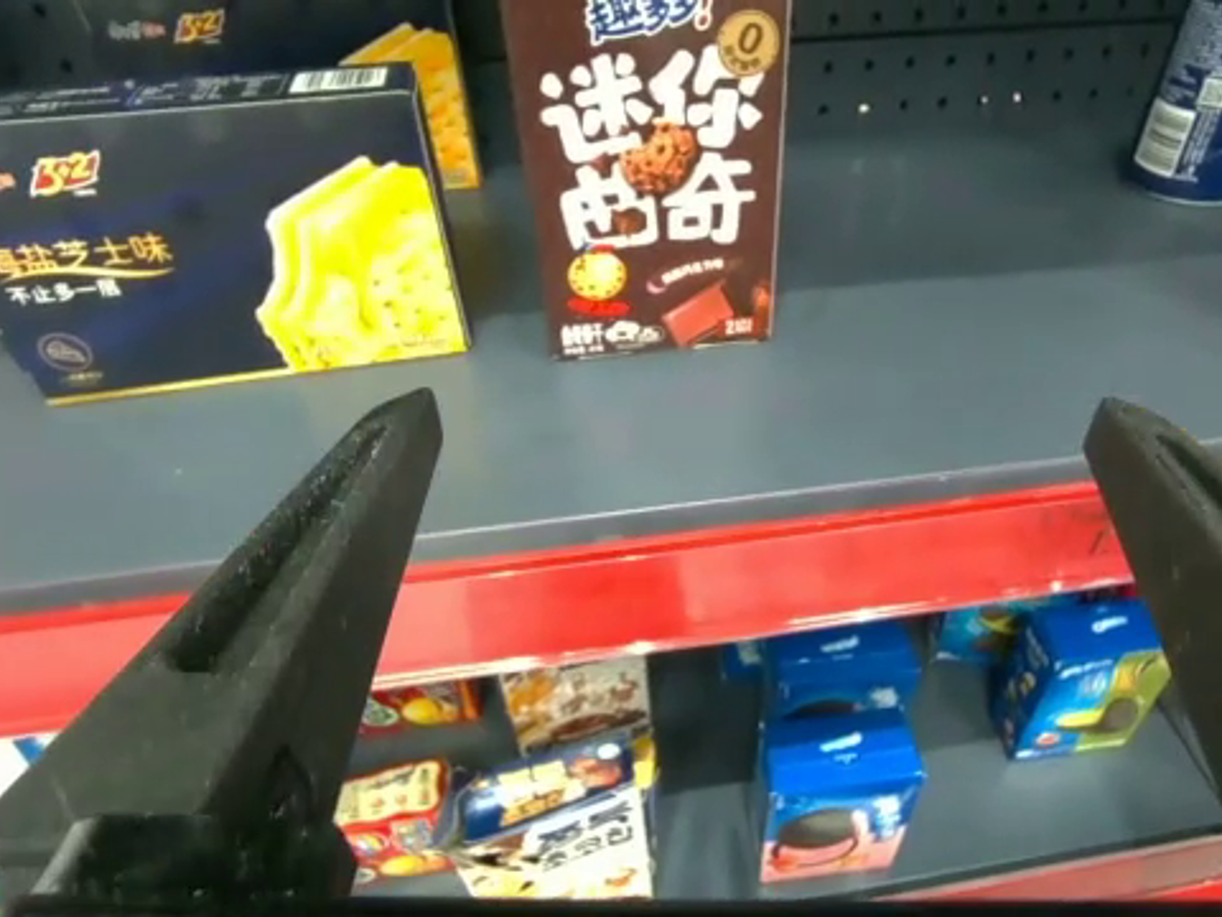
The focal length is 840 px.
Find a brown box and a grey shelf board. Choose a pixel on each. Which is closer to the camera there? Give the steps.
Brown box: at (650, 80), depth ≈ 26.0 cm
Grey shelf board: at (1006, 291), depth ≈ 38.0 cm
Compare the depths: 26.0 < 38.0
Closer to the camera: brown box
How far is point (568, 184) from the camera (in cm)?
27.9
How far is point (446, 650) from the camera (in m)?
0.263
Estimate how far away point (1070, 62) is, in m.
0.494
